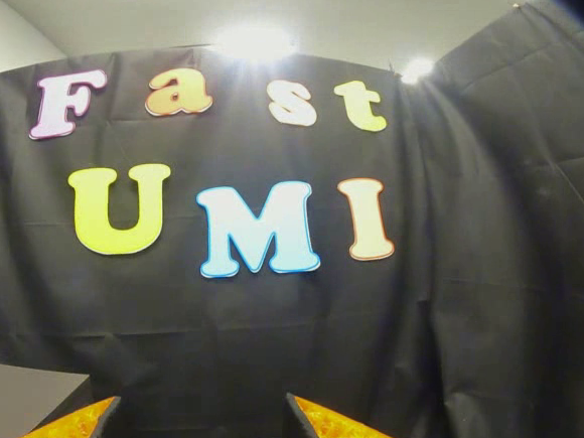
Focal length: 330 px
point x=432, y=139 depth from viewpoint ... 1.20 metres.
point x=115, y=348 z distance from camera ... 0.79 metres.
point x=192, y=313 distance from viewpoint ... 0.88 metres.
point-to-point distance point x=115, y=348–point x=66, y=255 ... 0.36 metres.
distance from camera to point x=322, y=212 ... 1.07 metres.
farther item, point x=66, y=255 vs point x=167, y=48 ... Point x=167, y=48.
